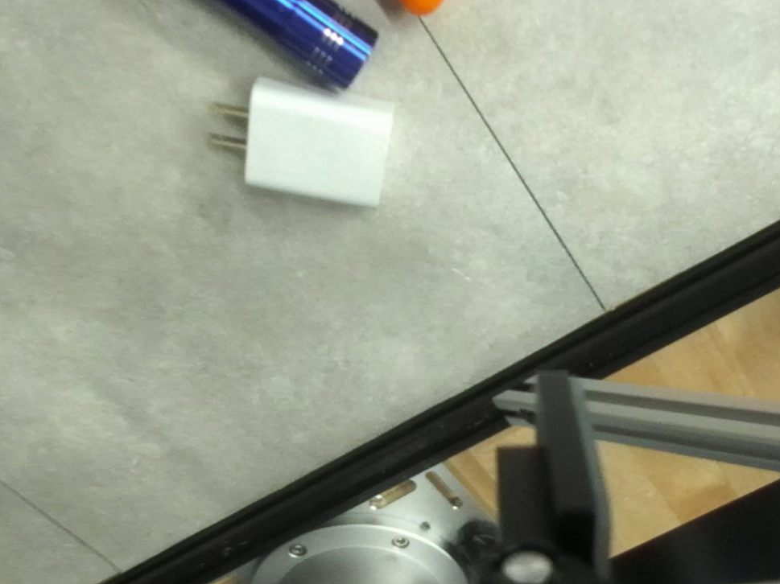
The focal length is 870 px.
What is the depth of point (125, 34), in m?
0.322
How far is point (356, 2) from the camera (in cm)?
32.1
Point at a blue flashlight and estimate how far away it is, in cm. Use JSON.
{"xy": [318, 33], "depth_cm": 30.7}
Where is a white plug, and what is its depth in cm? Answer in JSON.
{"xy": [318, 133], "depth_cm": 32.2}
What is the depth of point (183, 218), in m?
0.364
